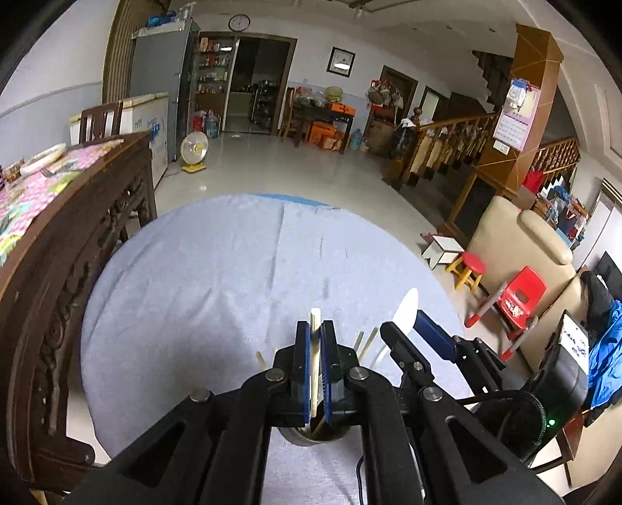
**Could you estimate how far the spot at <305, 166> is from the camera? No need to be exact. Write numbers in words.**
Three hundred two centimetres.

**Distance from the spot at <244, 134> to the spot at <494, 254>? No need to be exact. Write numbers in words.**
Four hundred twenty-eight centimetres.

**Find out if the spot at <244, 134> is farther than 200 centimetres from the camera
Write 1 for yes and 0 for no.**
1

